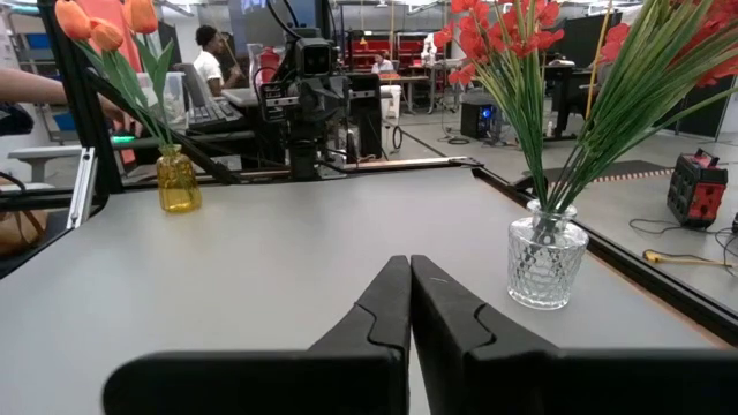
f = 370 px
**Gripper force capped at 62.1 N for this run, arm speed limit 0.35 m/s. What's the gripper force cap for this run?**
The gripper force is capped at 62.1 N.

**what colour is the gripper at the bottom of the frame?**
Black

**which of pixel column 370, row 182 and pixel column 615, row 97 does the camera see from farther away**
pixel column 370, row 182

**how far is pixel column 697, row 225 from the yellow vase located at column 178, row 182 in real life
In inches, please.**
~144.8 inches

**Which is nearest the camera out of pixel column 608, row 182 and the yellow vase located at column 178, row 182?**
the yellow vase located at column 178, row 182

**Quick one: depth of pixel column 652, row 158 (inches)?**
~176.3 inches

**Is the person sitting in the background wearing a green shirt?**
No, the person's shirt is white.

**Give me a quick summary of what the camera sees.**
A gripper over a pale table with two vases of flowers on it, in a busy workshop or lab with a person seated in the background.

